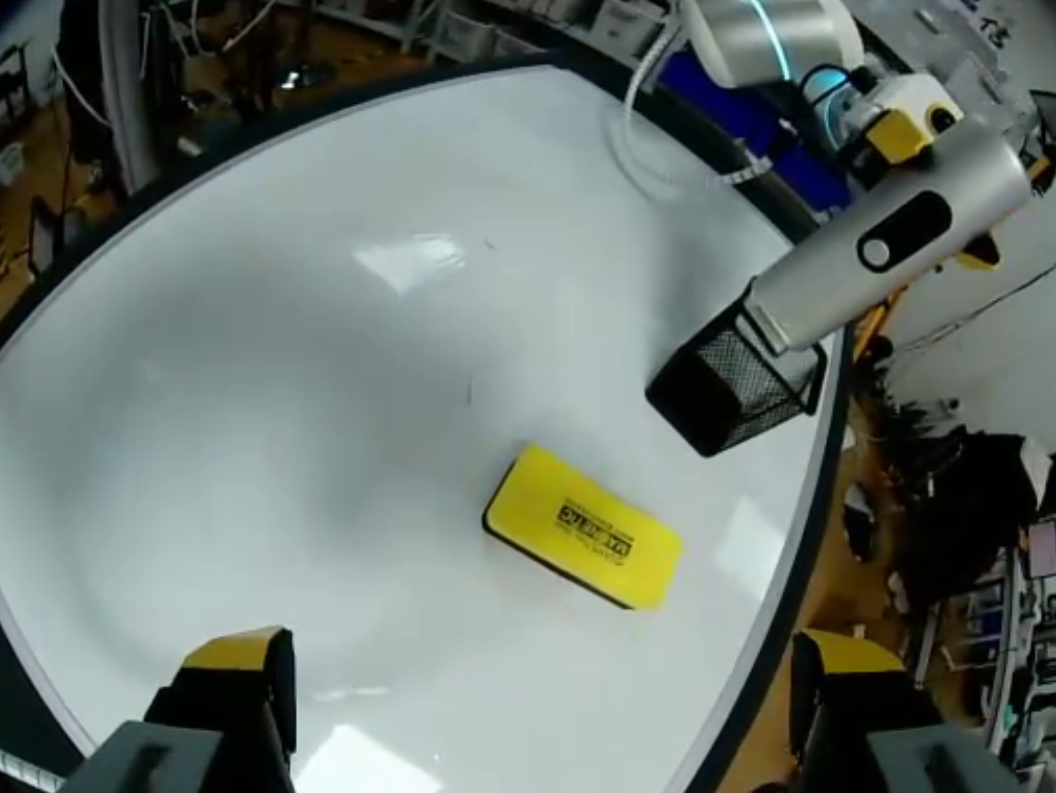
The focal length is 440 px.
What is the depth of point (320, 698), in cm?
17.4
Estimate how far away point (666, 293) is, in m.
0.360
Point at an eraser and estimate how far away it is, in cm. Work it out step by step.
Pixel: (583, 526)
Edges: (562, 575), (612, 493)
Span in pixels = √((612 - 562)² + (575 - 493)²) = 96 px
Real span ≈ 5.1 cm
Depth = focal length · real span / span in pixels = 440 · 5.1 / 96 = 23.4 cm
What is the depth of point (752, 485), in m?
0.322
